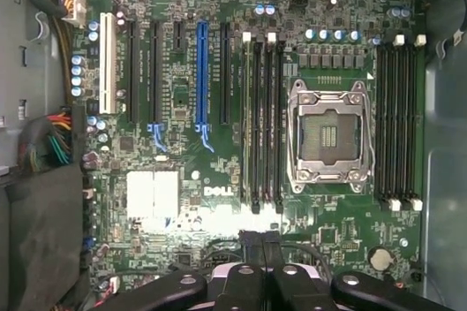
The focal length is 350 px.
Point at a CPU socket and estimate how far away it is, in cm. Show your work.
Pixel: (329, 140)
Endpoints: (330, 91), (330, 183)
Size in the image = 183 - 91 = 92 px
True size ~ 8.4 cm
Distance from the camera = focal length * true size / size in the image = 350 * 8.4 / 92 = 32.0 cm
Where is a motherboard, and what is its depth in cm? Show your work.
Pixel: (253, 102)
Endpoints: (87, 132), (422, 120)
Size in the image = sqrt((422 - 87)**2 + (132 - 120)**2) = 335 px
True size ~ 30.7 cm
Distance from the camera = focal length * true size / size in the image = 350 * 30.7 / 335 = 32.1 cm
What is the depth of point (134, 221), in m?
0.314
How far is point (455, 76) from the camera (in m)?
0.288
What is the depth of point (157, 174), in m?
0.311
